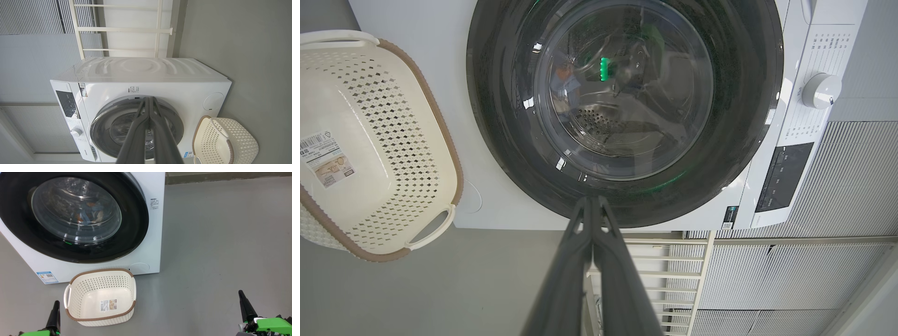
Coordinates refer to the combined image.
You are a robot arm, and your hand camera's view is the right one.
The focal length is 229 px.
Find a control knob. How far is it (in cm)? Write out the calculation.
Position in the image: (820, 90)
Endpoints: (817, 109), (826, 73)
Apparent span = √((826 − 817)² + (109 − 73)²) = 37 px
Real span ≈ 5.3 cm
Depth = focal length × real span / apparent span = 229 × 5.3 / 37 = 32.8 cm
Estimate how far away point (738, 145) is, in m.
0.353
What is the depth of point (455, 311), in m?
0.598
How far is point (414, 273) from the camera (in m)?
0.481
